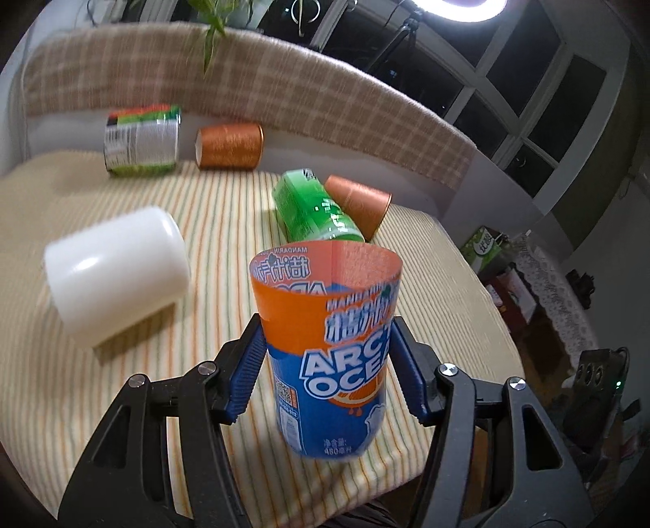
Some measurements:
Which is the closer of the two, the checked backrest at 243,81 or the spot at 201,351? The spot at 201,351.
Compute the depth of the spot at 319,369 in camera coordinates. Measure in m. 0.088 metres.
The spot at 203,168 is how far from the spot at 319,369? Measure in m. 0.320 metres.
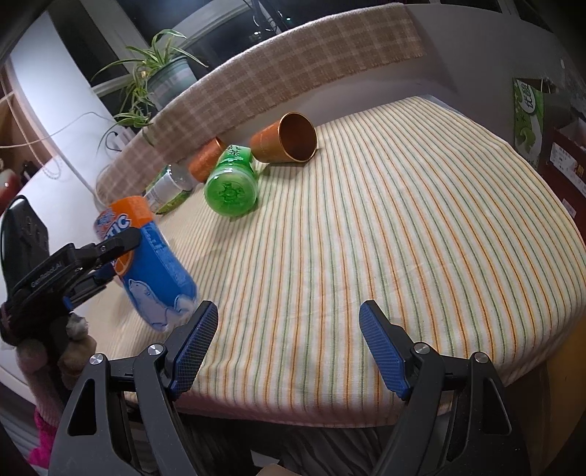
Which is the closer of the two, the spot at 336,255 or the spot at 458,294? The spot at 458,294.
Compute the depth of the spot at 168,311 in camera coordinates. Measure in m. 0.178 metres.
The spot at 303,266 is how far from the striped table at 403,238? Measure in m. 0.087 metres.
